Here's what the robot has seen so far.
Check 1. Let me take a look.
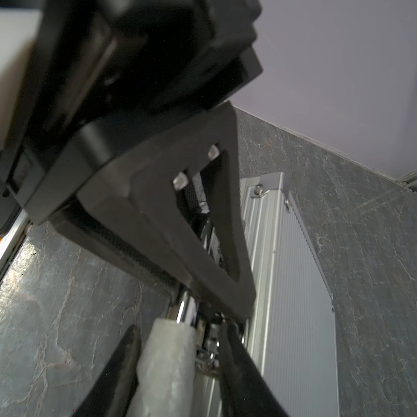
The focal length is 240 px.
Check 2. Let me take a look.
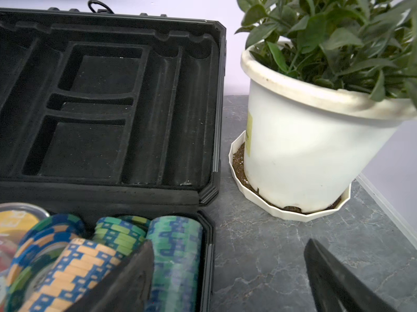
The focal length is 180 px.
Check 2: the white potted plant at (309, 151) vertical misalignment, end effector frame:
0.025 meters up
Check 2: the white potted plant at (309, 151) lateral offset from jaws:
0.065 meters to the right
